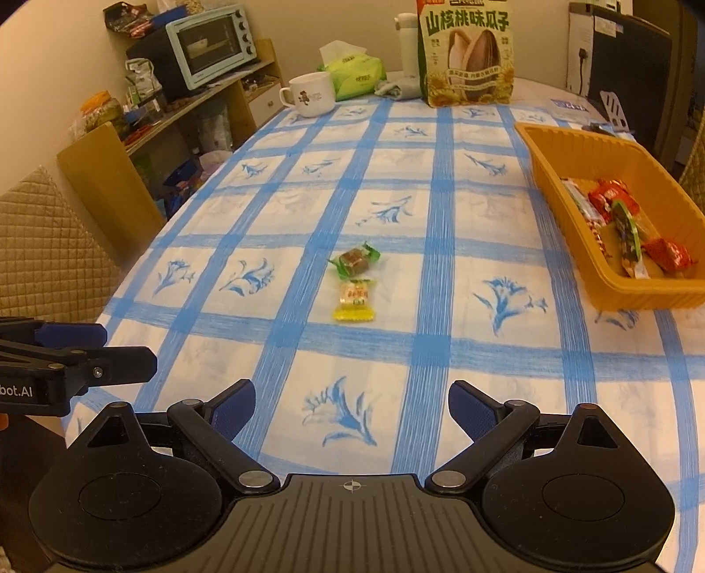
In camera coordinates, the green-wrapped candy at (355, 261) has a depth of 29 cm.
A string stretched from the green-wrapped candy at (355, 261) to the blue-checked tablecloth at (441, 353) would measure 11 cm.
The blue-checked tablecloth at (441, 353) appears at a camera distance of 24 cm.
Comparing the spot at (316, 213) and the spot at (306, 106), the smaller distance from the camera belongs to the spot at (316, 213).
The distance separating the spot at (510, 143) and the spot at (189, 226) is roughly 49 cm.
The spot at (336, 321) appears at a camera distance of 27 cm.
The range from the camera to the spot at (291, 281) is 31 cm.
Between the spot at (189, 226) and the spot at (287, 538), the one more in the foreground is the spot at (287, 538).
